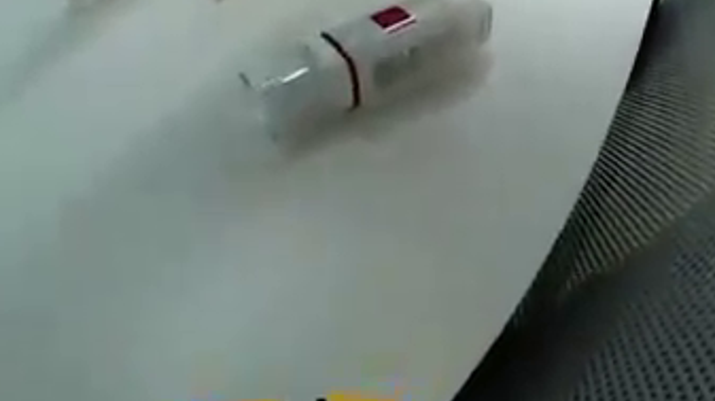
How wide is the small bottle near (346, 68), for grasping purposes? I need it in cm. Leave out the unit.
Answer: 3.6
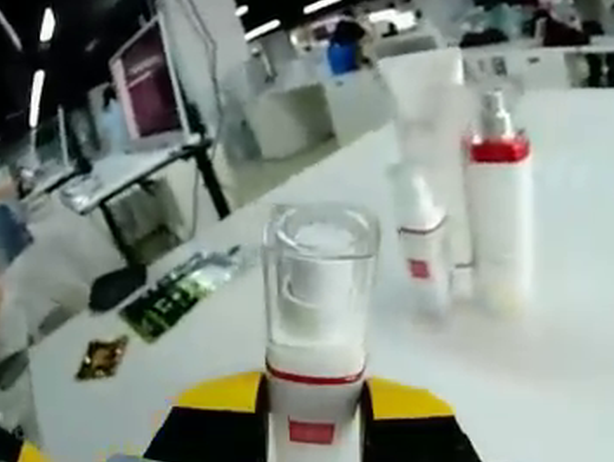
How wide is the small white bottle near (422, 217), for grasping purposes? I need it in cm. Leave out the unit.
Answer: 3.1
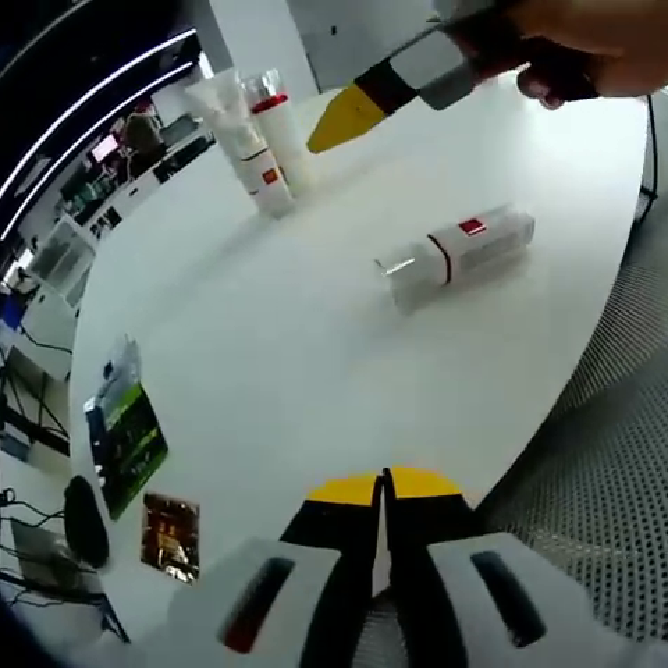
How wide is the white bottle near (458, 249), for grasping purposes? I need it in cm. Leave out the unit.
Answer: 3.2
